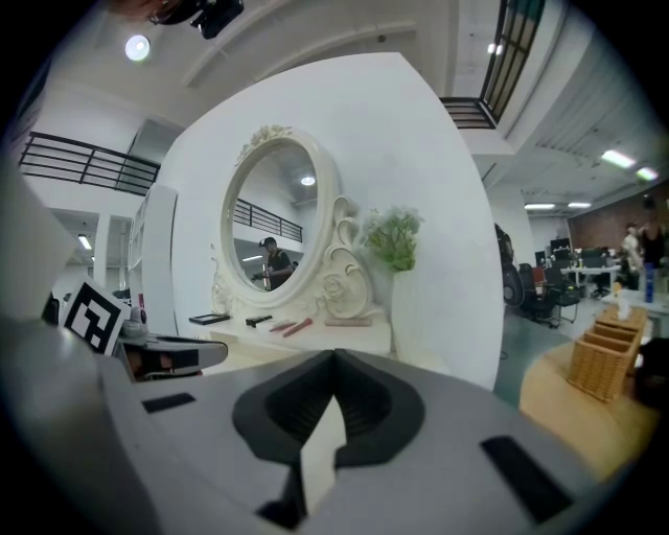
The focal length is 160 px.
Operator: What's the camera depth reading for the spot at 233,268?
A. 15.4 in
B. 31.4 in
C. 10.7 in
D. 21.9 in
Robot: D.
Operator: Estimate the camera's range to the spot at 319,342.
A. 11.4 in
B. 7.7 in
Robot: A.
Operator: What distance is there between the spot at 233,268 and the spot at 319,342?
A. 12.8 in
B. 18.8 in
Robot: B.
Operator: Less than 7 in between the lens and the spot at 316,135?
A. Yes
B. No
Robot: B.
Operator: Depth to the spot at 254,288, please.
A. 20.5 in
B. 9.3 in
Robot: A.
Operator: Give the depth of the spot at 423,183 relative to the camera.
A. 31.1 in
B. 14.0 in
C. 20.8 in
D. 9.4 in
Robot: B.
